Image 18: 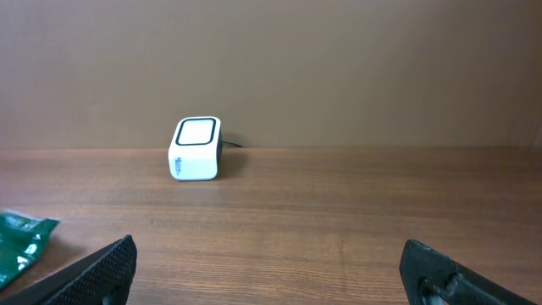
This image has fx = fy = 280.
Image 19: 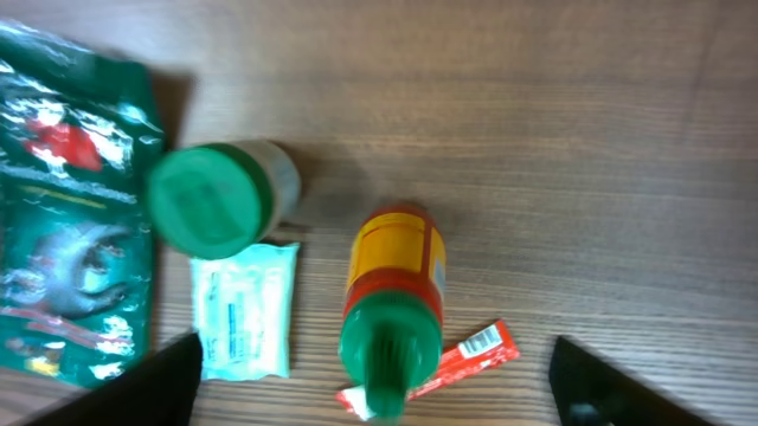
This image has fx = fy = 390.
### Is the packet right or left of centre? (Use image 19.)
left

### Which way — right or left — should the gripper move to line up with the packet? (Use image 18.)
left

